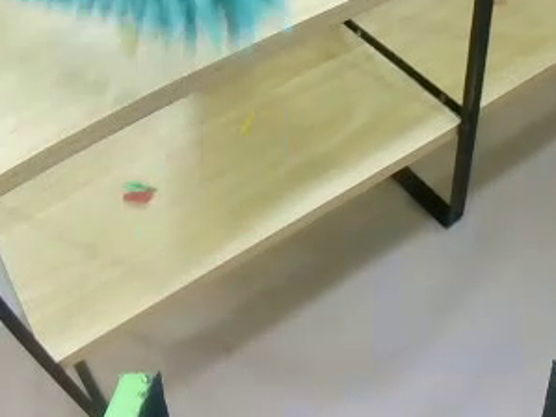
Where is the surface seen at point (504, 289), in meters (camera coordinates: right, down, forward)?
(0.228, 0.082, 0.651)

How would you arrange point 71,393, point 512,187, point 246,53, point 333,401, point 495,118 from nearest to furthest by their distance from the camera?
point 246,53 < point 71,393 < point 333,401 < point 512,187 < point 495,118

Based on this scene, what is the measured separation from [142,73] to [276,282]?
0.347 m

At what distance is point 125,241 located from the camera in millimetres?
541

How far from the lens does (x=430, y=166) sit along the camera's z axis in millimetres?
757

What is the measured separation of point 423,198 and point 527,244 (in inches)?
4.92

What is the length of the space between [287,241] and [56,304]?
279 mm

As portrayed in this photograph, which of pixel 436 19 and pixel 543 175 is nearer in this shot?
pixel 436 19

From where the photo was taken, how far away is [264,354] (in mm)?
641

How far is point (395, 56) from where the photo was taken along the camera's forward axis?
635mm

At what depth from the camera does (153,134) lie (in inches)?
24.12

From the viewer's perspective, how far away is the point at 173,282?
1.677 feet

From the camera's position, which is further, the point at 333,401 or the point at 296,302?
the point at 296,302

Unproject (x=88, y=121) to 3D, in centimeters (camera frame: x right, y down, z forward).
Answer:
(-10.7, -4.8, 36.8)

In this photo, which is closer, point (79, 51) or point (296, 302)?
point (79, 51)

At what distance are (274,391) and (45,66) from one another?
36.5cm

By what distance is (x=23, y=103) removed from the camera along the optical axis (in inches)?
15.18

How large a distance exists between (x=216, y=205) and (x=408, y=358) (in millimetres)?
235

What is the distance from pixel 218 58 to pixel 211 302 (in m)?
0.347

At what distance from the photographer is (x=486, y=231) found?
2.277 ft

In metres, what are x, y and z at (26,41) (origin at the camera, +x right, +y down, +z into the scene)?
(-0.170, -0.110, 0.423)

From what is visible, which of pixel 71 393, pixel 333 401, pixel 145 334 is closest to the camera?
pixel 71 393

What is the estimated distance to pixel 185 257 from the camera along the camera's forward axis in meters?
0.525
